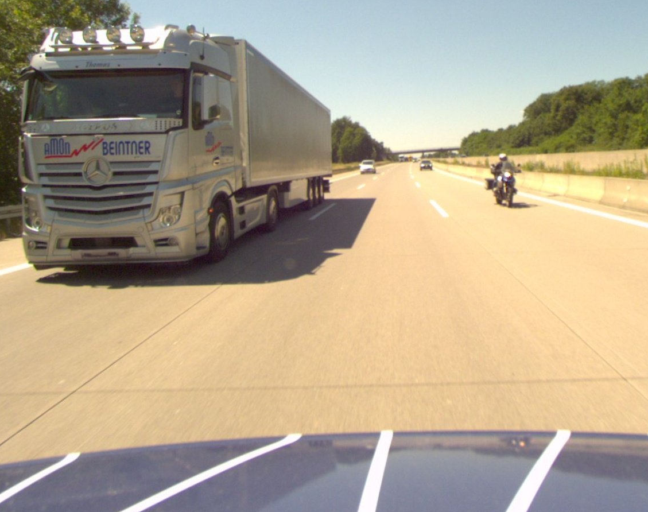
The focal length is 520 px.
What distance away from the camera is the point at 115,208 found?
7.72m

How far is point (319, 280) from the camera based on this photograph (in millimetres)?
7634

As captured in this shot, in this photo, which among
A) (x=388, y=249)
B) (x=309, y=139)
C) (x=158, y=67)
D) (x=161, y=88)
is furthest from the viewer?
(x=309, y=139)

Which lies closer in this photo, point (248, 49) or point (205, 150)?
point (205, 150)

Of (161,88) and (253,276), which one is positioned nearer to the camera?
(253,276)

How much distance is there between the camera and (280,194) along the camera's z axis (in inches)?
578

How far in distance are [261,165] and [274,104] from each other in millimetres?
1971

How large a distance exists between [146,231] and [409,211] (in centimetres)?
1052

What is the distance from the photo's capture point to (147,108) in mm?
9531

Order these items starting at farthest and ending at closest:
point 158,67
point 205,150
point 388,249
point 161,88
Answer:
1. point 388,249
2. point 161,88
3. point 205,150
4. point 158,67

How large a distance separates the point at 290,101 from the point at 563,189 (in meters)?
12.0

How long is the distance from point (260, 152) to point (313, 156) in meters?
6.74

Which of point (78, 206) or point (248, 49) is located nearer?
point (78, 206)

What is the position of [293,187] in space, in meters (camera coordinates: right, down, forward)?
(-0.79, -1.95, 14.76)

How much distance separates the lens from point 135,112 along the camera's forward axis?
379 inches

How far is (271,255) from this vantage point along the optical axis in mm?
10057

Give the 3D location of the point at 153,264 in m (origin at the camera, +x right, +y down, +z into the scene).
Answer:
(-2.32, 0.07, 7.74)

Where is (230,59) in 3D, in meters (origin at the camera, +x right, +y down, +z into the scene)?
(-1.66, -3.55, 9.24)

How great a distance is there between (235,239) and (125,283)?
2.02 m

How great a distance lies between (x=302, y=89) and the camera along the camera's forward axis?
50.7 ft

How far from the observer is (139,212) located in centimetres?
761

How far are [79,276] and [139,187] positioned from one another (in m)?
1.74

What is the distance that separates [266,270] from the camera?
8636 mm
